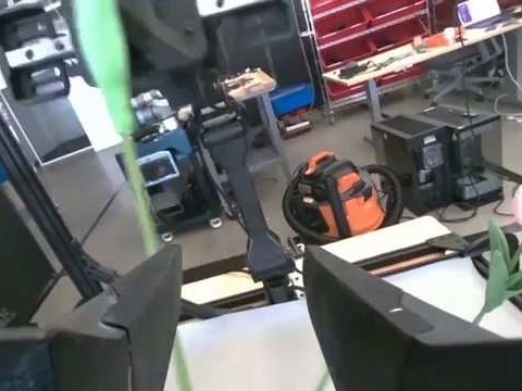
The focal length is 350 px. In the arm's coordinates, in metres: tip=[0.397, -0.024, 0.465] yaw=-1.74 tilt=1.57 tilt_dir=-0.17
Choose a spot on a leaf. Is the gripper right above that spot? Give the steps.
Leaf: pixel (497, 238)
Where the gripper would land: below the picture
Error right in the picture: about 0.215 m
Error up in the picture: about 0.214 m
Picture right, in the arm's axes = (cos(yaw), sin(yaw)) = (cos(-1.74), sin(-1.74)) = (-0.168, -0.986)
Picture up, in the arm's axes = (-sin(yaw), cos(yaw)) = (0.986, -0.168)
Move = error right * picture right + error up * picture up = 0.215 * (-0.168, -0.986) + 0.214 * (0.986, -0.168) = (0.175, -0.248) m
Goal = tip + move = (0.397, -0.024) + (0.175, -0.248) = (0.572, -0.272) m
Length of the move = sqrt(0.175^2 + (-0.248)^2) = 0.304 m
Lined up (within 0.02 m)? 0.304 >= 0.02, so no
